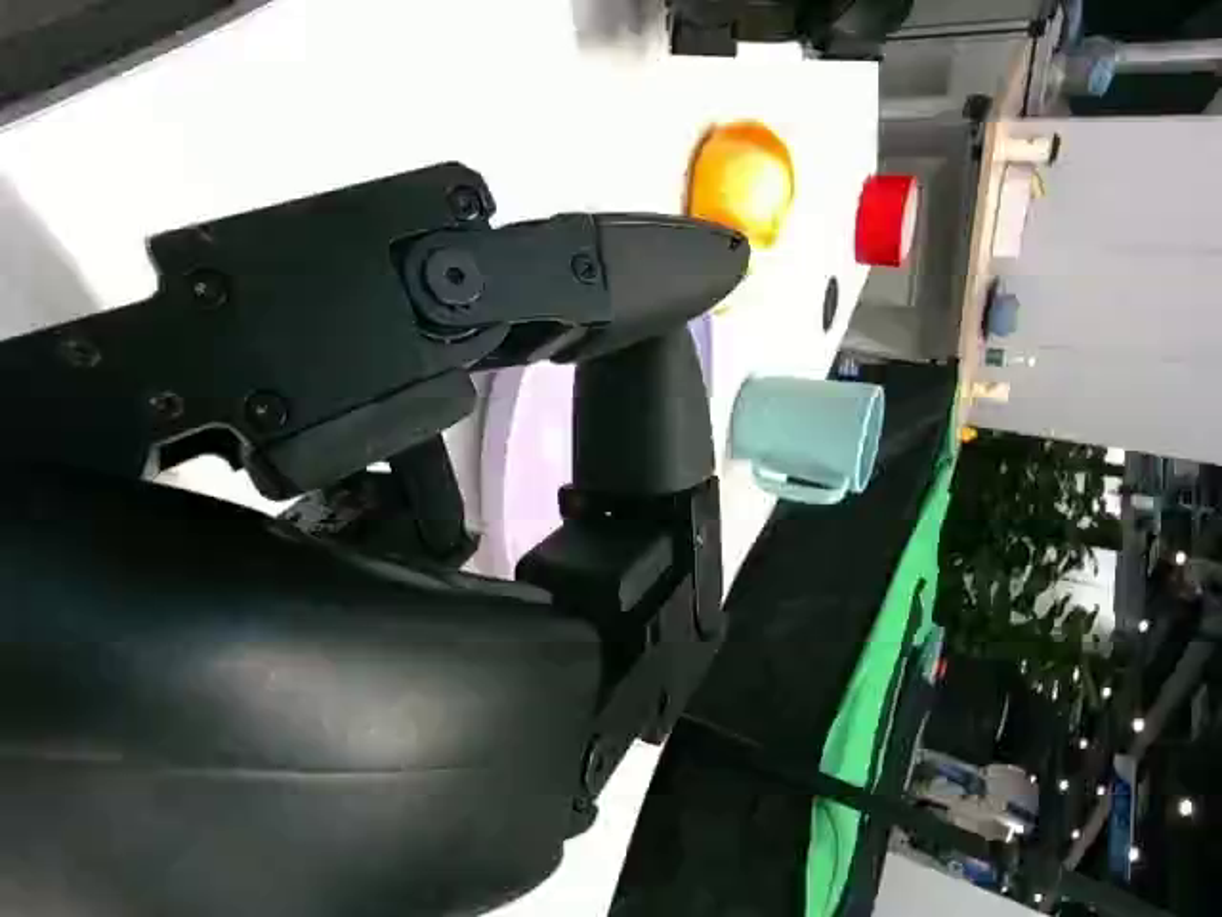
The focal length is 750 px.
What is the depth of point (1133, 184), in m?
1.890
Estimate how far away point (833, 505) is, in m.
1.048
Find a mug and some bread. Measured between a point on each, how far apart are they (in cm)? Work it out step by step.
Mug: pixel (812, 436), depth ≈ 52.0 cm
Bread: pixel (743, 176), depth ≈ 39.4 cm
Offset across the image ≈ 15.0 cm
Depth offset = 52.0 - 39.4 = 12.6 cm
Total distance = sqrt(offset across the image^2 + depth offset^2) = sqrt(15.0^2 + 12.6^2) = 19.6 cm
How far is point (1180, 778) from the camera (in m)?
3.866
